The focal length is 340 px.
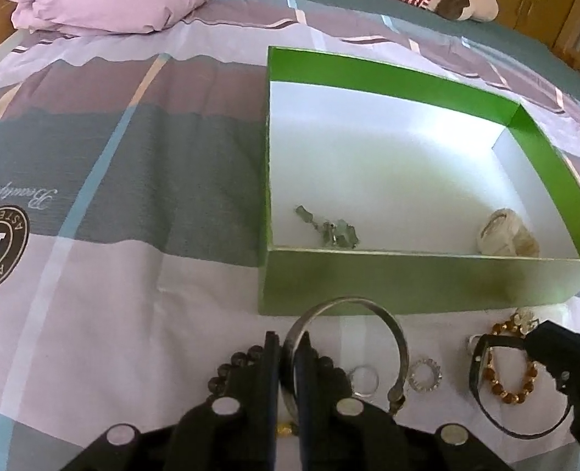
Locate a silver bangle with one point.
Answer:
(351,303)

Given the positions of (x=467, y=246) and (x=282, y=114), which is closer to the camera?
(x=467, y=246)

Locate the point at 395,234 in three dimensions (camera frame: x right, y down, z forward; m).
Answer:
(0.077, -0.001, 0.241)

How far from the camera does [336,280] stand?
0.16 meters

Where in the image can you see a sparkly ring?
(427,375)

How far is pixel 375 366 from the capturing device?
182mm

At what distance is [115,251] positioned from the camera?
19.8 centimetres

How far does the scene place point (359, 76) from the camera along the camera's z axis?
0.891ft

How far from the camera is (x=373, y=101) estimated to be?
29.3 cm

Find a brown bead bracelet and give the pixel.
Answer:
(513, 385)

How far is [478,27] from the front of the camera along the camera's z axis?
792 millimetres

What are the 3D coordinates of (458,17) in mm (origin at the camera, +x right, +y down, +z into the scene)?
(490, -646, 748)

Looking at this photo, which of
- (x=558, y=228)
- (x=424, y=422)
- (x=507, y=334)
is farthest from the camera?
(x=558, y=228)

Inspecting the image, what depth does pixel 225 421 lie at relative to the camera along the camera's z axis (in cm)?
6.9

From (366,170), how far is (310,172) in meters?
0.05

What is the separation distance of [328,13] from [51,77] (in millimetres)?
463

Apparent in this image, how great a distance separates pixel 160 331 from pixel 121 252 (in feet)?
0.20

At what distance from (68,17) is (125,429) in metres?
0.54

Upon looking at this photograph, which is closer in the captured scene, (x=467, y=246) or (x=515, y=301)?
(x=515, y=301)

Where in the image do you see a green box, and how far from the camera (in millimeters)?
(428, 286), 171 millimeters

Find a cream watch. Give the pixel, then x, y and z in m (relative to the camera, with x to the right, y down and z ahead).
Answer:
(505, 234), at (0.156, -0.003, 0.210)

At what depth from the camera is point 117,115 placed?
28.1 centimetres

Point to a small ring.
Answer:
(365, 380)
